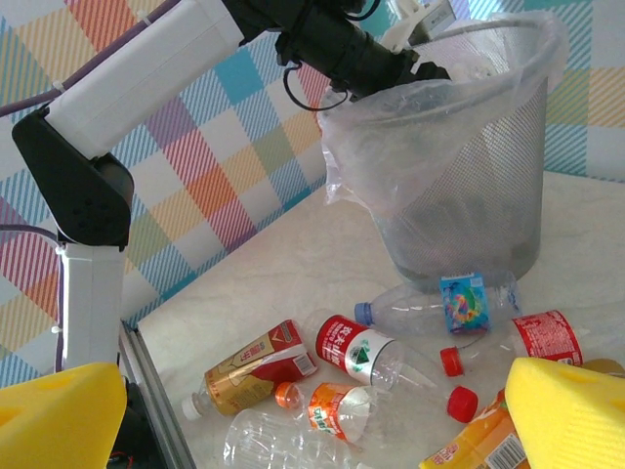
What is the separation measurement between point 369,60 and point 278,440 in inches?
15.95

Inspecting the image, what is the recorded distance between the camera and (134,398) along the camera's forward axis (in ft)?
1.898

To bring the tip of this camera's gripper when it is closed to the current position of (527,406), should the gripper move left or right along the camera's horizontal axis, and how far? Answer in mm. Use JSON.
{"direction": "right", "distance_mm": 48}

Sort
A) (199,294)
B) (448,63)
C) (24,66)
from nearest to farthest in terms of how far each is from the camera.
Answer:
(448,63) < (24,66) < (199,294)

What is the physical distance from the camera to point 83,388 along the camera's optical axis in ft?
0.255

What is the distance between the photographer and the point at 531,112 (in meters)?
0.360

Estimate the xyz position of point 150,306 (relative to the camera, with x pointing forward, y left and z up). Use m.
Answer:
(0.830, 0.341, -0.153)

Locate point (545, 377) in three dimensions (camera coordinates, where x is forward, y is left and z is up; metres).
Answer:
(0.079, -0.049, -0.029)

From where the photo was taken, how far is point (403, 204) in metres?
0.403

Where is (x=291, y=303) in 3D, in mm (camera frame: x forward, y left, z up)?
(639, 27, -112)

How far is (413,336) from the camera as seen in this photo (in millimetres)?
479

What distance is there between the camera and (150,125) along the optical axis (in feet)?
2.367

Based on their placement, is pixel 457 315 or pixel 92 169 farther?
pixel 457 315

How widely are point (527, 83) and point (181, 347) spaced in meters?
0.617

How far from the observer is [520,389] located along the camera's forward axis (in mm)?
87

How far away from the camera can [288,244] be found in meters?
0.777

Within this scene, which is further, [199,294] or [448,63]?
[199,294]

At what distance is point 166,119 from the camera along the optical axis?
2.411ft

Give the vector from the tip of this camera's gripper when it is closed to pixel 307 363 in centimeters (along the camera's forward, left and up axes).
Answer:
(39.7, 0.3, -12.9)

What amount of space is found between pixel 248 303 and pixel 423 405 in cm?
35.4

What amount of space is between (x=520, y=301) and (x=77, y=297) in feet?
1.581

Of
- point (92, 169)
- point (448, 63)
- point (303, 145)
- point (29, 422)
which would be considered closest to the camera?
point (29, 422)

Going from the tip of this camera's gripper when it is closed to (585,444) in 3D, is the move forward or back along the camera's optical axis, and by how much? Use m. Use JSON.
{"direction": "back", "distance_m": 0.024}

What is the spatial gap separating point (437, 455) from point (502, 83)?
33.0 cm

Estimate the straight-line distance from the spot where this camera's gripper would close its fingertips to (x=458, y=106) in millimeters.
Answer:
313

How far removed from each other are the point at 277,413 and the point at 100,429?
1.425 ft

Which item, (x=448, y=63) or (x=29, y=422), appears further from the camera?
(x=448, y=63)
